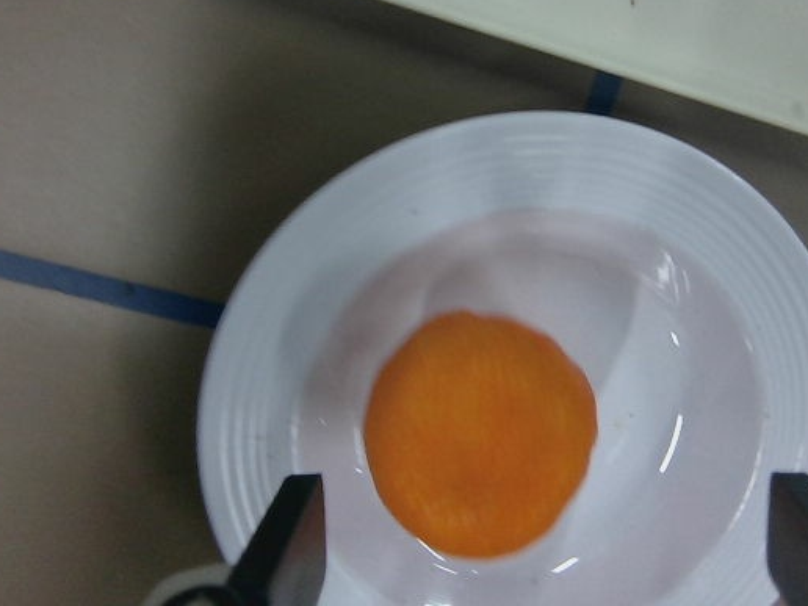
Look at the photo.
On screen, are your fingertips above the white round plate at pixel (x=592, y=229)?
No
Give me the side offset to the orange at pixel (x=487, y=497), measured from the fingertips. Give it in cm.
Left: 1.1 cm
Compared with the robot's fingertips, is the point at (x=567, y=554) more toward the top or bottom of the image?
Bottom
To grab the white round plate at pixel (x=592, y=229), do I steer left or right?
Right
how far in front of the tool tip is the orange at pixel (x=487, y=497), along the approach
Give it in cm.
~6.6 cm
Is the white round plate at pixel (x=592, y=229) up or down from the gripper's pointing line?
Up
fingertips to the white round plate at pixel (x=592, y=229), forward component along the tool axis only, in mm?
~97 mm
